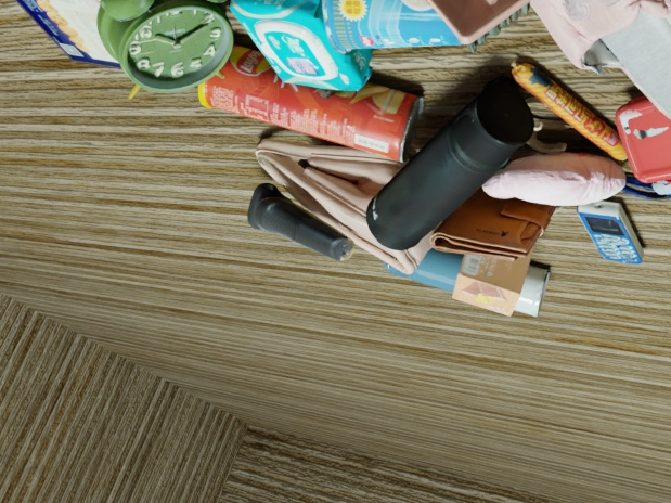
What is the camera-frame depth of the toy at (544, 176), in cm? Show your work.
Opposite edges: (483, 183), (625, 182)
True size across the view ≈ 14.0 cm
Apparent size = √((625 - 483)² + (183 - 182)²) = 142 px
Focal length ≈ 990 px
Distance = focal length × true size / apparent size = 990 × 14.0 / 142 = 97.6 cm
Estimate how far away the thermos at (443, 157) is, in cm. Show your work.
Opposite edges: (377, 241), (524, 97)
True size across the view ≈ 19.9 cm
Apparent size = √((524 - 377)² + (241 - 97)²) = 206 px
Distance = focal length × true size / apparent size = 990 × 19.9 / 206 = 95.6 cm
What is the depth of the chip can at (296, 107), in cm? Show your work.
Opposite edges: (216, 74), (413, 130)
True size across the view ≈ 20.4 cm
Apparent size = √((413 - 216)² + (130 - 74)²) = 205 px
Distance = focal length × true size / apparent size = 990 × 20.4 / 205 = 98.5 cm
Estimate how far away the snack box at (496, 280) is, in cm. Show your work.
Opposite edges: (459, 268), (522, 288)
True size across the view ≈ 7.9 cm
Apparent size = √((522 - 459)² + (288 - 268)²) = 66 px
Distance = focal length × true size / apparent size = 990 × 7.9 / 66 = 118.5 cm
